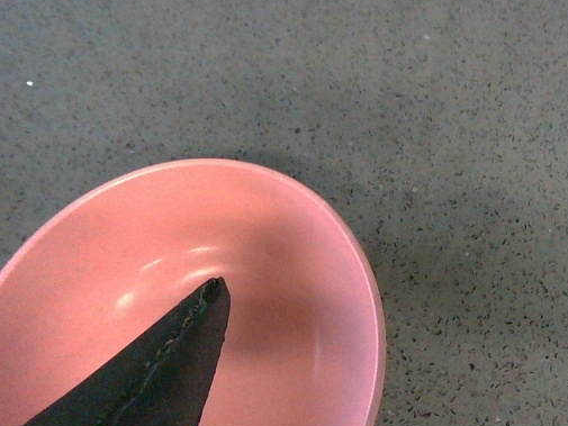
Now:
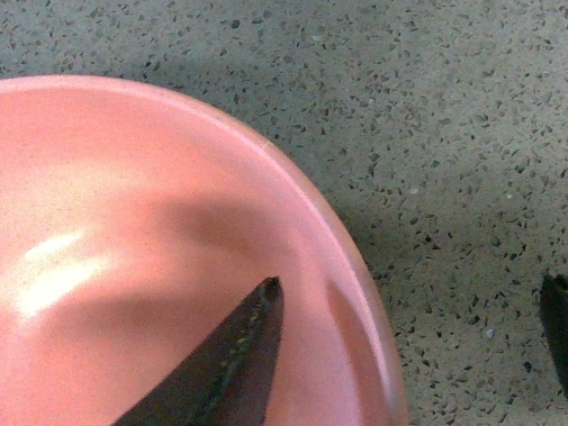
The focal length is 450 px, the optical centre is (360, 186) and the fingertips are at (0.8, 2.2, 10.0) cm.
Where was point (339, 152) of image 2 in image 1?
[357, 217]
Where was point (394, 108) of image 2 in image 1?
[395, 191]
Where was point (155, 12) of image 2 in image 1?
[247, 119]
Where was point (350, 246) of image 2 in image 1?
[364, 260]
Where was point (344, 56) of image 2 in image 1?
[366, 156]
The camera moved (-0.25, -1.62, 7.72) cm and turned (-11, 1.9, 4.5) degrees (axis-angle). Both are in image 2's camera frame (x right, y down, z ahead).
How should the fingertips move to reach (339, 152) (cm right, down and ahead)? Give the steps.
Match in image 1: (357, 217)
Lens distortion: small
With the camera's turn undone = (357, 217) rotated by (11, -1.9, -4.5) degrees = (341, 131)
Shift in y = 131 − 152 = -21 px
Pixels from centre = 131 − 186 = -55 px
Depth = (focal length × move down − pixels from centre × move ahead) ÷ shift = (450 × (-1.62) − (-55) × 7.72) ÷ (-21) = (-729 − (-424.6)) ÷ (-21) = -304.4 ÷ (-21) = 14.5 cm
Right of the camera = (x − centre x) × depth ÷ focal length = (339 − 360) × 14.5 ÷ 450 = -0.7 cm
Down from the camera = (y − centre y) × depth ÷ focal length = (152 − 186) × 14.5 ÷ 450 = -1.1 cm
From the fingertips = (right, down, depth) − fingertips = (-0.7, -1.1, 14.5) − (0.8, 2.2, 10.0) = (-1.5, -3.3, 4.5) cm
If I closed now, would that point be between the fingertips? no
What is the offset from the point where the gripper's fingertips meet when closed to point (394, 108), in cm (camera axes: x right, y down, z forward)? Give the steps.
Match in image 1: (395, 191)
Lens distortion: small
With the camera's turn undone = (395, 191) rotated by (11, -1.9, -4.5) degrees = (377, 102)
Shift in x = 377 − 394 = -17 px
Pixels from centre = 377 − 360 = 17 px
Depth = (focal length × move right − pixels from centre × move ahead) ÷ shift = (450 × (-0.25) − 17 × 7.72) ÷ (-17) = (-112.5 − 131.24) ÷ (-17) = -243.74 ÷ (-17) = 14.3 cm
Right of the camera = (x − centre x) × depth ÷ focal length = (394 − 360) × 14.3 ÷ 450 = 1.1 cm
Down from the camera = (y − centre y) × depth ÷ focal length = (108 − 186) × 14.3 ÷ 450 = -2.5 cm
From the fingertips = (right, down, depth) − fingertips = (1.1, -2.5, 14.3) − (0.8, 2.2, 10.0) = (0.3, -4.7, 4.3) cm
If I closed now, would that point be between the fingertips? no
